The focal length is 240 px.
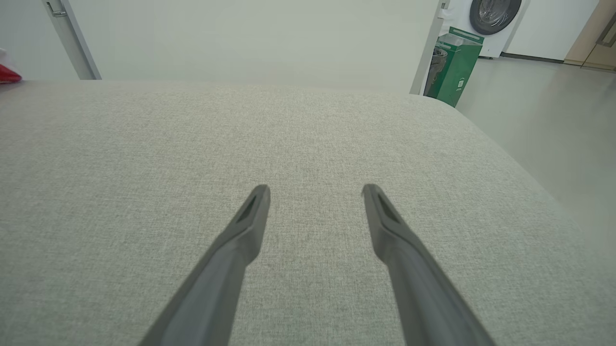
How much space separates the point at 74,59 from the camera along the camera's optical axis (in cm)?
63.3

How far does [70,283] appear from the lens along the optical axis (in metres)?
0.143

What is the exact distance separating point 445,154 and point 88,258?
13.54 inches

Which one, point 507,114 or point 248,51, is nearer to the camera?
point 248,51

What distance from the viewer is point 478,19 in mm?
2169

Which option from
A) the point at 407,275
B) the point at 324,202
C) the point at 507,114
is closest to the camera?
the point at 407,275

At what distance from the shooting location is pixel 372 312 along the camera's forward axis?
147mm

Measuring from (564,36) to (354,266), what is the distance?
3529mm

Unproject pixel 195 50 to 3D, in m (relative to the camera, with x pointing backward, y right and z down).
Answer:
(-0.622, -0.297, -0.326)

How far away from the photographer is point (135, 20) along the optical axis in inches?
22.67

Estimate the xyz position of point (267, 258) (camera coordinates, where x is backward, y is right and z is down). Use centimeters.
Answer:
(-16.4, -2.7, 6.0)

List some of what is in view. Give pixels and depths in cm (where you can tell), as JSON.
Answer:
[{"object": "green bin", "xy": [454, 65], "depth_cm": 106.9}, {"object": "garment", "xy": [8, 74]}, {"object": "washing machine", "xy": [495, 15], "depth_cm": 214.2}]

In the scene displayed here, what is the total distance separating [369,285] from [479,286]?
7.9 centimetres

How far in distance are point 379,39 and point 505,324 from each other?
25.26 inches

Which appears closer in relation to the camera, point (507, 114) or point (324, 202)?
point (324, 202)

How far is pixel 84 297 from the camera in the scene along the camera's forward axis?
0.457 feet

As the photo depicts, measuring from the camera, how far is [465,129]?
0.346 meters

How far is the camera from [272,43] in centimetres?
61.2
